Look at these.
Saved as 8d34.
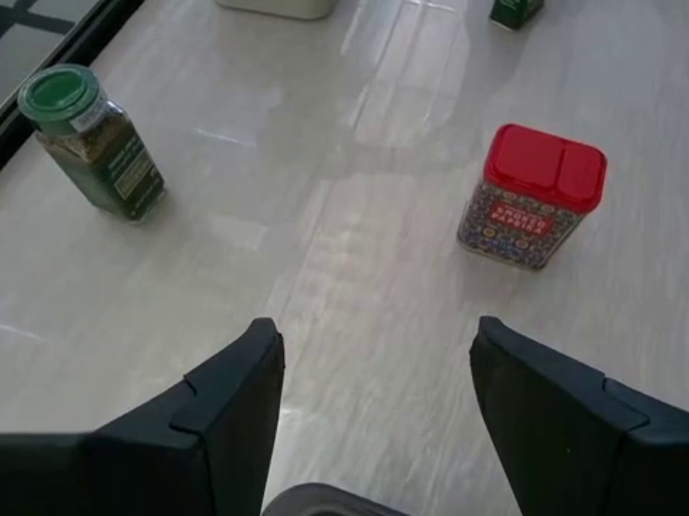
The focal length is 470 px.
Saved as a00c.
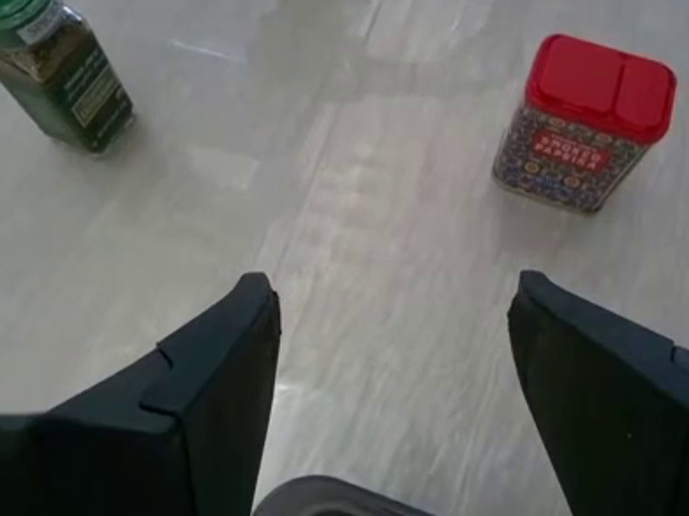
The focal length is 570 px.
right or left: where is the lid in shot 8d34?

right

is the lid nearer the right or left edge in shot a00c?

right

